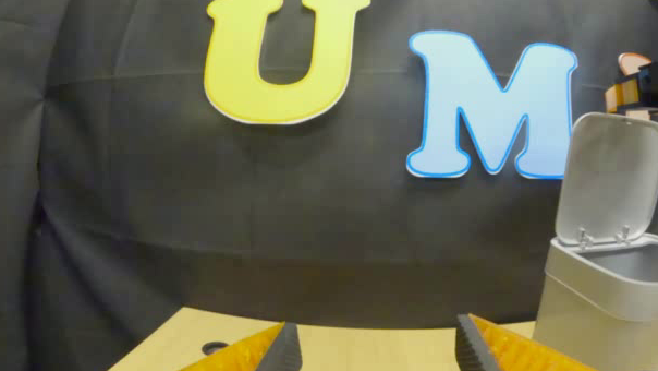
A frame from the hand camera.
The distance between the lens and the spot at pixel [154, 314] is 74.4 cm.
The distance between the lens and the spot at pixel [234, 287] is 72.0 cm.
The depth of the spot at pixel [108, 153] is 69.6 cm.
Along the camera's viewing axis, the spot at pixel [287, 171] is 67.9 cm out.
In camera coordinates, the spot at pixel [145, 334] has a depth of 75.4 cm.
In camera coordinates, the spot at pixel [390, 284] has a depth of 70.0 cm.
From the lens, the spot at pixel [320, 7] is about 63.9 cm away.
